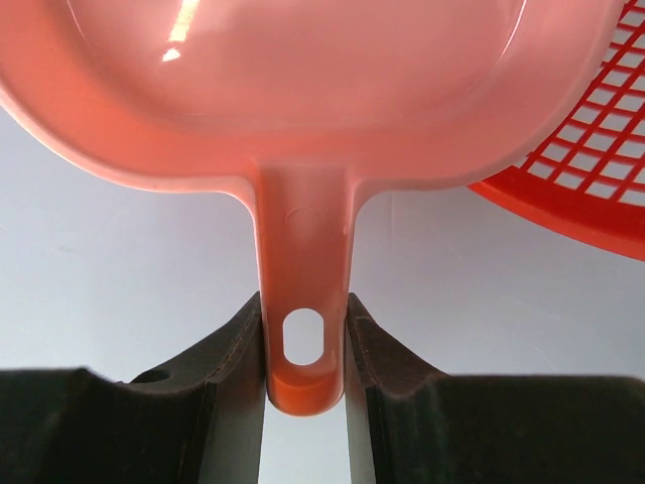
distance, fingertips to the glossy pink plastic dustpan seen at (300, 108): 6.9 cm
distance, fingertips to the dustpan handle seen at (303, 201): 5.9 cm
